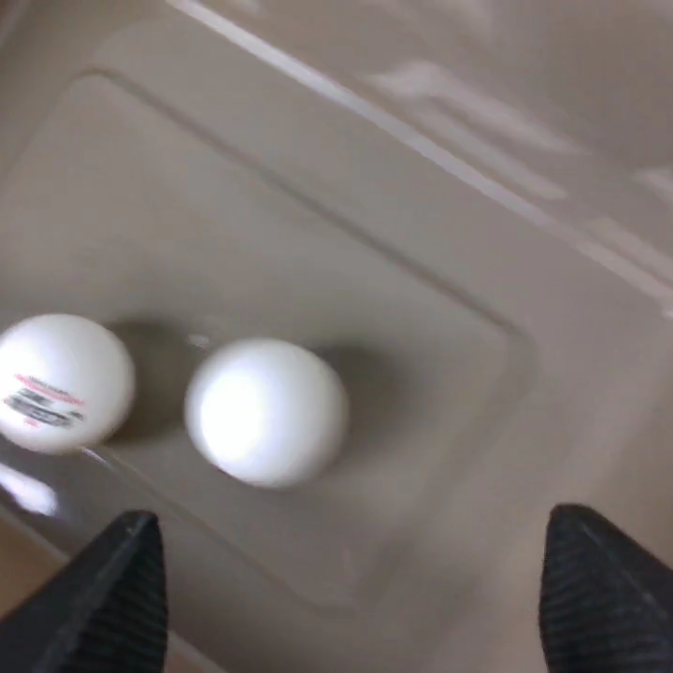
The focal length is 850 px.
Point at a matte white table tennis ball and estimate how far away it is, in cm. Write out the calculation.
Location: (56, 389)
Endpoints: (57, 314), (57, 452)
Span in pixels = 452 - 314 = 138 px
True span ≈ 3.5 cm
Depth = focal length · true span / span in pixels = 850 · 3.5 / 138 = 21.6 cm
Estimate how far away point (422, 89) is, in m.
0.235
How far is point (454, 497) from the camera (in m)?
0.229
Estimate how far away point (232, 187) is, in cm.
24.6
